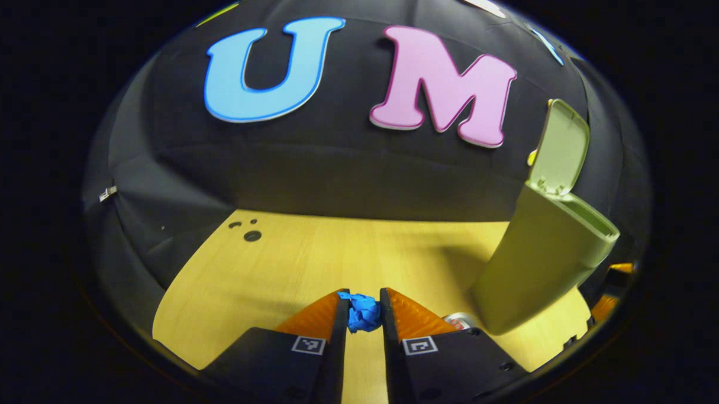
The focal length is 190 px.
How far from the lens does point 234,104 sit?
12.01 inches

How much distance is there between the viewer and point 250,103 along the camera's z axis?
314 mm

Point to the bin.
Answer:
(539, 261)

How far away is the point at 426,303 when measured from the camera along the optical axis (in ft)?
1.041

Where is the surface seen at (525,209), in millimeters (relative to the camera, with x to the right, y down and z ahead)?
(263, 10, 215)

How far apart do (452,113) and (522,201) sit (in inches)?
10.41

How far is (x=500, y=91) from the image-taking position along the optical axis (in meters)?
0.301

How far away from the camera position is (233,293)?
0.281 meters

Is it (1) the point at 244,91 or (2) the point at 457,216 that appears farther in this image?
(2) the point at 457,216

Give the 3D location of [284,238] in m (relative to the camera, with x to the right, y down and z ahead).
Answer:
(-0.205, 0.112, 0.478)

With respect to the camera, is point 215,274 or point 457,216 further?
point 457,216

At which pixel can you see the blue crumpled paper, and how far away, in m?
(363,316), 0.103 m

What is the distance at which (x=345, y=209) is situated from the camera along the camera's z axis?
1.779ft

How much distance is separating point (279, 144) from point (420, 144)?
32.7 cm

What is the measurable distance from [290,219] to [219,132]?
367 millimetres

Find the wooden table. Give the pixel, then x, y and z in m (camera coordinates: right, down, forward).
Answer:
(279, 267), at (-0.183, 0.167, 0.381)

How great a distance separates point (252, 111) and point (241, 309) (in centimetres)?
46.3

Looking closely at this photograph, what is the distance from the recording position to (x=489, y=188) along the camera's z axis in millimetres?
466

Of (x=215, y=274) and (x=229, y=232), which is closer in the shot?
(x=215, y=274)

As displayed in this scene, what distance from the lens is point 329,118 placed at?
1.199 feet
